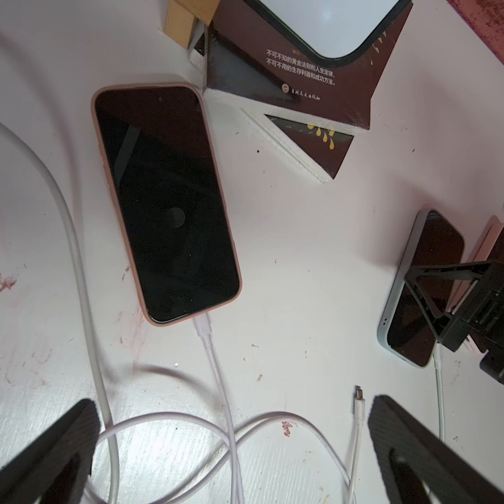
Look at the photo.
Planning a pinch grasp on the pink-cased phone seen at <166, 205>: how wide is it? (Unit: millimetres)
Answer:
Just about 73 mm.
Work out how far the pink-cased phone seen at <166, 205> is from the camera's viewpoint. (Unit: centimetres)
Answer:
I'd say 19.3 cm.
